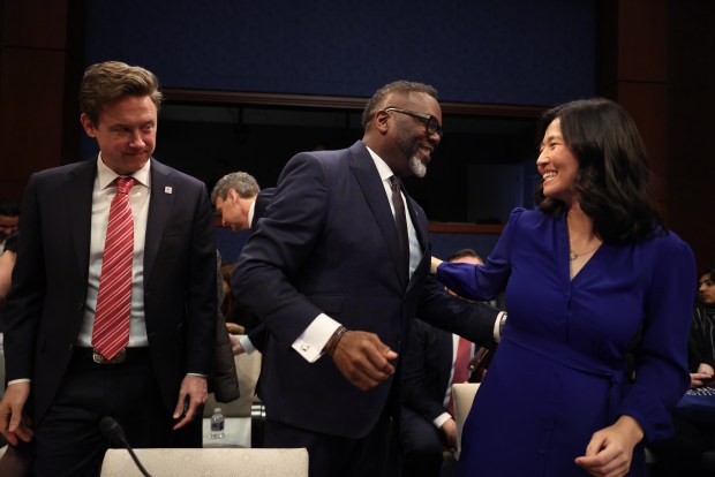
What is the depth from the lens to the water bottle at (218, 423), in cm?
305.3
